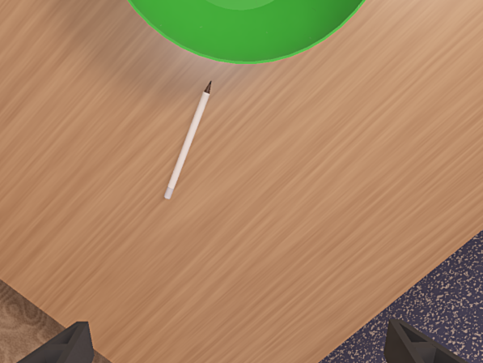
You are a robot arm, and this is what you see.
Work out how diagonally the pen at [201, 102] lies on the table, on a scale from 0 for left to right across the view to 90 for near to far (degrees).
67
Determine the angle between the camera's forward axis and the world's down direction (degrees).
16
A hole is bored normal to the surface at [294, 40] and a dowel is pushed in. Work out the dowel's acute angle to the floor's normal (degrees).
65
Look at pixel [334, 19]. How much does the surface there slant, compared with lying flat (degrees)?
74
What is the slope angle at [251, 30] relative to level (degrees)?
46
